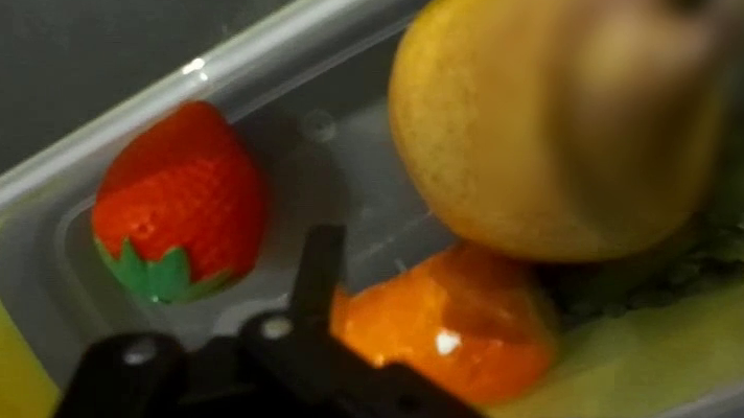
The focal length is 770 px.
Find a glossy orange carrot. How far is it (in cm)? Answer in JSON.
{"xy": [461, 311], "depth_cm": 17.4}
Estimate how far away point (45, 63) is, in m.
0.216
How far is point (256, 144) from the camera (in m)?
0.214
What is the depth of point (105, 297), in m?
0.235
